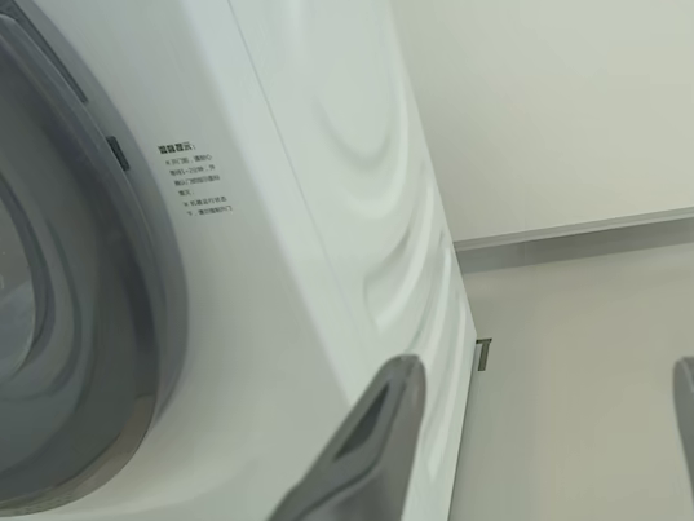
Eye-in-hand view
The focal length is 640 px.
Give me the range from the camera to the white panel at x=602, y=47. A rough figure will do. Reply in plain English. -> Approximately 0.97 m.
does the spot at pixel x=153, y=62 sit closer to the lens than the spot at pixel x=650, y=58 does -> yes
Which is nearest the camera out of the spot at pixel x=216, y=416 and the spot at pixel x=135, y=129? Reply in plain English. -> Going with the spot at pixel x=135, y=129.
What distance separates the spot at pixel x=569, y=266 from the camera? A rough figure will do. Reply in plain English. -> 1.18 m.
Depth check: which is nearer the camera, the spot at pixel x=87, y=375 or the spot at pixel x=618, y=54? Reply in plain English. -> The spot at pixel x=87, y=375.
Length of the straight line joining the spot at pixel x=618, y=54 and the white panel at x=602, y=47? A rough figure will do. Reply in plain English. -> About 0.03 m, straight-line.
